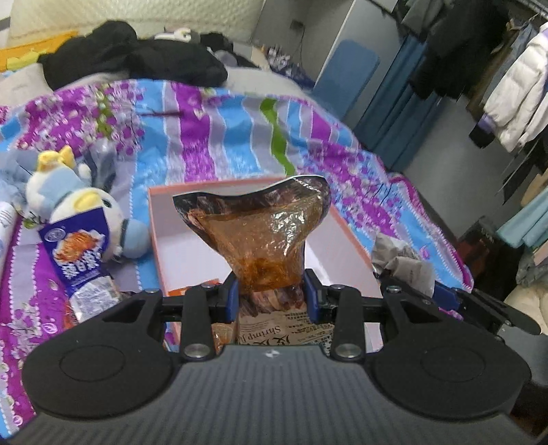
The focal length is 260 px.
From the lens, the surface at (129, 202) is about 43.3 cm away.
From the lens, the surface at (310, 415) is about 3.9 cm away.
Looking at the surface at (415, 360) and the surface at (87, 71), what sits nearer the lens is the surface at (415, 360).
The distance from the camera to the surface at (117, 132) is 47.3 cm.
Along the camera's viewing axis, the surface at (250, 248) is 14.4 cm out.
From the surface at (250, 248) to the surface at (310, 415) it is 10.8 cm.
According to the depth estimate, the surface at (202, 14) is 127.6 cm from the camera.
